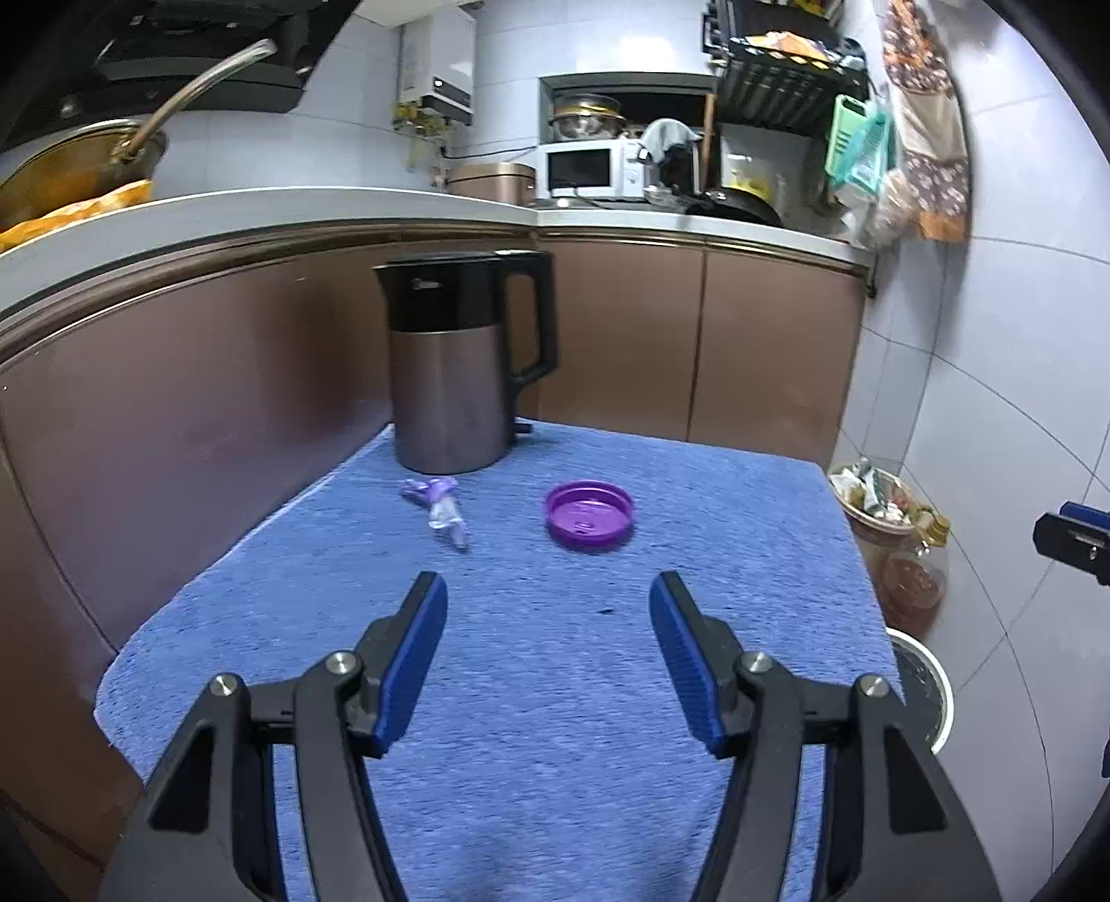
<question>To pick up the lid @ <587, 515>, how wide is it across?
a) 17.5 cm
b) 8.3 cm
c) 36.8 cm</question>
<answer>b) 8.3 cm</answer>
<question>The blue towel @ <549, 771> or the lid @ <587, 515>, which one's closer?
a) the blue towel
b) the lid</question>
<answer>a) the blue towel</answer>
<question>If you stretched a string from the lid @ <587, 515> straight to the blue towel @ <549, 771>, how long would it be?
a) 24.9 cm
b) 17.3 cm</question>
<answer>a) 24.9 cm</answer>
